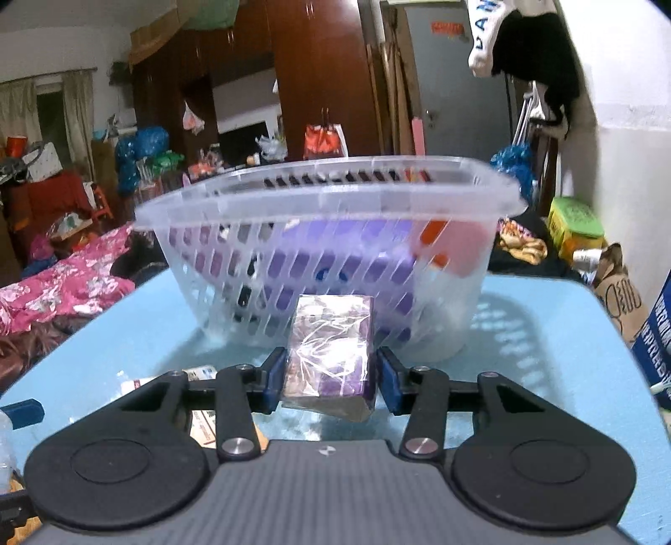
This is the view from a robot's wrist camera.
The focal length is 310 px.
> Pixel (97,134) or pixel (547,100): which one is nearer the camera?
Pixel (547,100).
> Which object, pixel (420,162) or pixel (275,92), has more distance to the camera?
Pixel (275,92).
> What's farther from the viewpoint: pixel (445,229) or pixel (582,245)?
Pixel (582,245).
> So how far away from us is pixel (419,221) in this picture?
About 0.16 meters.
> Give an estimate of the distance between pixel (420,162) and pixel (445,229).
About 0.17 meters.
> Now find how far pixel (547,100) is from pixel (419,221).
About 1.26 meters.
